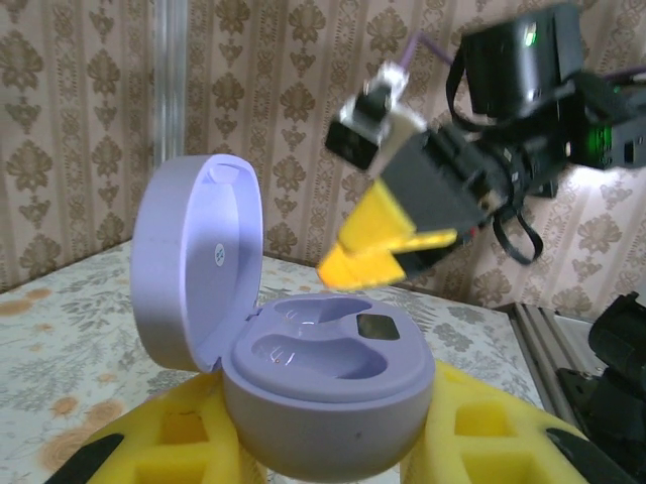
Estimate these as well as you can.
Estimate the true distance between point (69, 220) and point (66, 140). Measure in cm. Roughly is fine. 13 cm.
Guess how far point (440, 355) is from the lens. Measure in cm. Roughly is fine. 53 cm.
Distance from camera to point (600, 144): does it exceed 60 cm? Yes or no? No.
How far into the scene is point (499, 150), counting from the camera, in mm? 262 mm.
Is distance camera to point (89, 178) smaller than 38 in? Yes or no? Yes.
